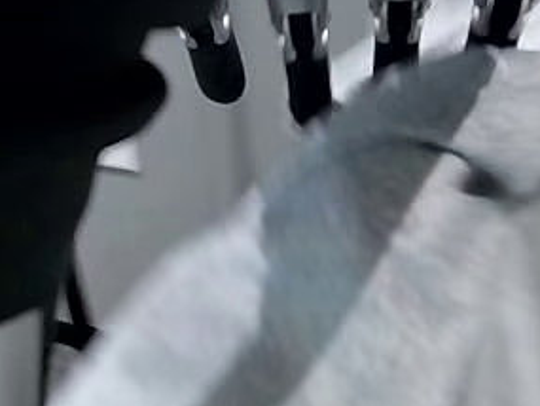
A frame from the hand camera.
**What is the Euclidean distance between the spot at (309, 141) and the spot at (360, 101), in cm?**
1.6

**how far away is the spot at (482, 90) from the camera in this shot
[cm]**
14.1

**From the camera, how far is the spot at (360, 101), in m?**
0.149

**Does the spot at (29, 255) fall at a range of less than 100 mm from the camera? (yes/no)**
Yes.

